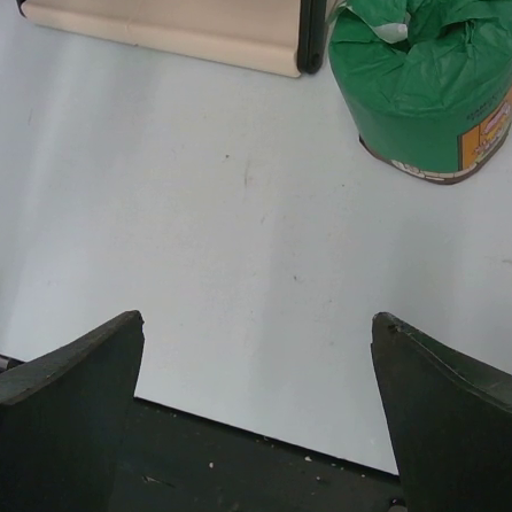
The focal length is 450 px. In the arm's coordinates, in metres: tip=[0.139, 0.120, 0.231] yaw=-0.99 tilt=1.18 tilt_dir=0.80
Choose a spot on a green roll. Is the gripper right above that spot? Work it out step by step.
Green roll: at (426, 66)
Spot straight below the gripper: (393, 354)
Gap right in the image ≈ 0.053 m
Gap up in the image ≈ 0.148 m
Image right, in the arm's axes = (cos(yaw), sin(yaw)) = (cos(-0.99), sin(-0.99)) = (0.549, -0.836)
Image up, in the arm's axes = (-sin(yaw), cos(yaw)) = (0.836, 0.549)
Move = gap right × image right + gap up × image up = 0.053 × (0.549, -0.836) + 0.148 × (0.836, 0.549) = (0.153, 0.037) m
New position = tip + move = (0.139, 0.120) + (0.153, 0.037) = (0.292, 0.157) m
Length of the move = √(0.153² + 0.037²) = 0.157 m
Lined up (within 0.02 m)? 0.157 ≥ 0.02, so no
